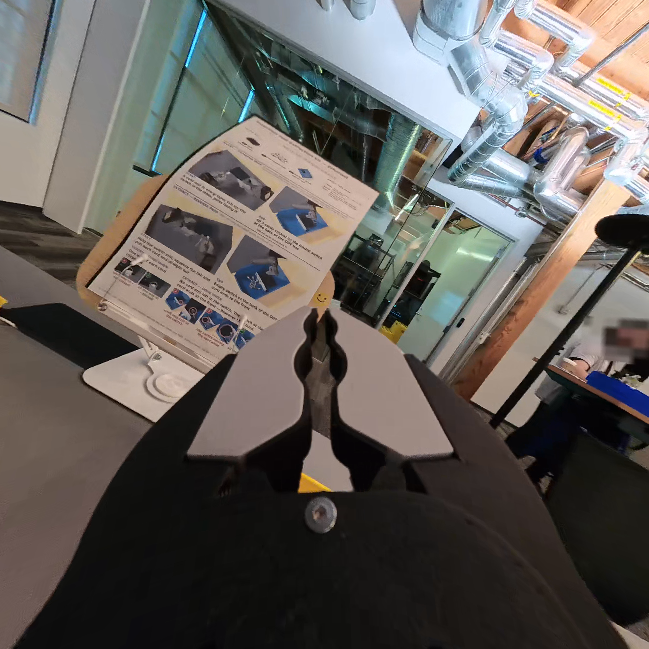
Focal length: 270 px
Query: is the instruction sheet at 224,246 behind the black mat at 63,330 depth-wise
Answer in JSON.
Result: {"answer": false}
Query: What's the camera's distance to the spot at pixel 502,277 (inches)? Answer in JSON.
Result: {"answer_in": 147.4}
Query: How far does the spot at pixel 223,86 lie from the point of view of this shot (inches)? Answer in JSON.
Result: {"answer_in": 160.4}
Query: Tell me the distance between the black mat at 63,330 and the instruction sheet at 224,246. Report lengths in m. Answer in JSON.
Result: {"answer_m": 0.359}
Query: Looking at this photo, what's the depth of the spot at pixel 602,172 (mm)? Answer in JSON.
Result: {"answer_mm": 2503}
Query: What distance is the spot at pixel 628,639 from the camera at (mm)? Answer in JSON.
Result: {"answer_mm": 594}
